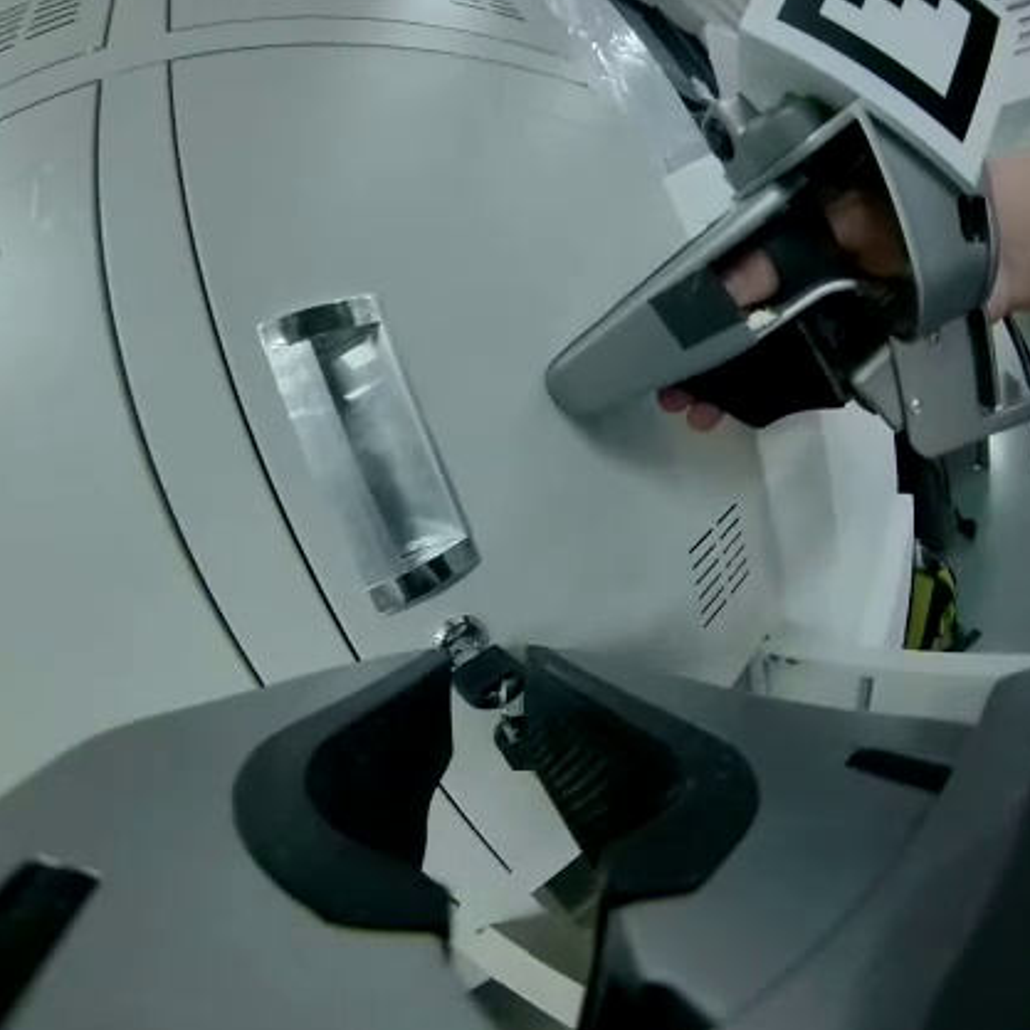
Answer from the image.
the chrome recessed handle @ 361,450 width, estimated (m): 0.042
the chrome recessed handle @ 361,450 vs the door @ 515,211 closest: chrome recessed handle
